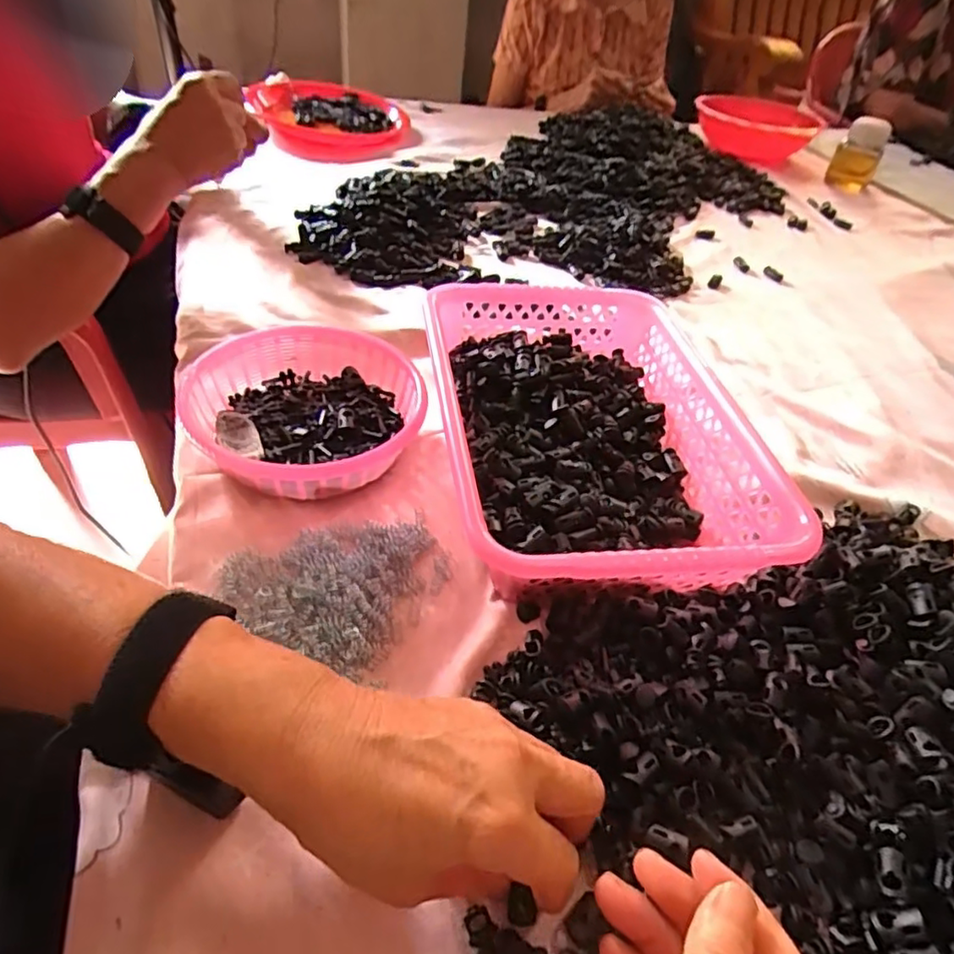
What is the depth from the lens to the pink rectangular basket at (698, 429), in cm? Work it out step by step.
Opposite edges: (463, 521), (820, 521)
Physical size parallel to the image plane ≈ 26.9 cm
Apparent size = 820 − 463 = 357 px
Focal length ≈ 610 px
Distance from the camera = focal length × physical size / apparent size = 610 × 26.9 / 357 = 46.0 cm
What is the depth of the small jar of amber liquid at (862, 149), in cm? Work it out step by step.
Opposite edges: (874, 117), (843, 189)
Physical size parallel to the image plane ≈ 14.5 cm
Apparent size = √((874 − 843)² + (189 − 117)²) = 78 px
Distance from the camera = focal length × physical size / apparent size = 610 × 14.5 / 78 = 113.4 cm
